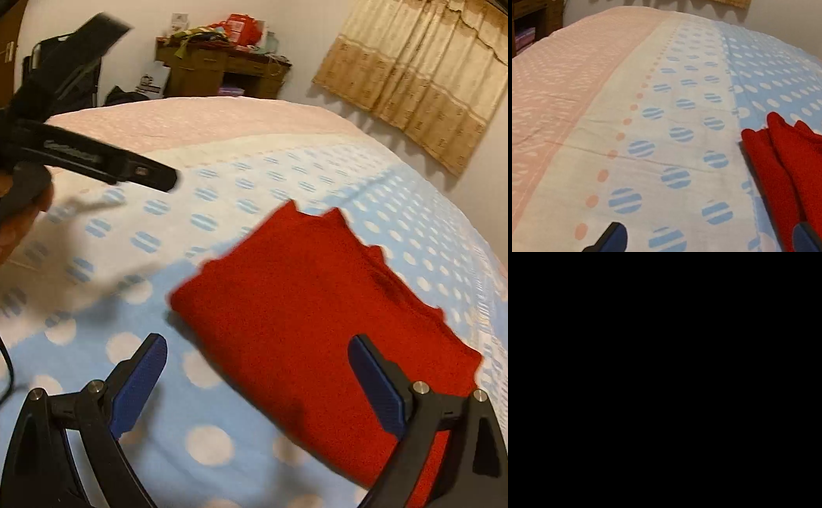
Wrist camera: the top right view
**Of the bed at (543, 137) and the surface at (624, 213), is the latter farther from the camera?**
no

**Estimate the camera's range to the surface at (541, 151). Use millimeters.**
Approximately 209 mm.

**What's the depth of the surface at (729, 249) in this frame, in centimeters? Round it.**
About 15 cm.

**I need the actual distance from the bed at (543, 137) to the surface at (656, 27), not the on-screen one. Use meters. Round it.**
Looks like 0.58 m.

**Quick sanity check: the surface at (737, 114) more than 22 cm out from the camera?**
yes

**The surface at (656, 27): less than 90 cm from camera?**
yes

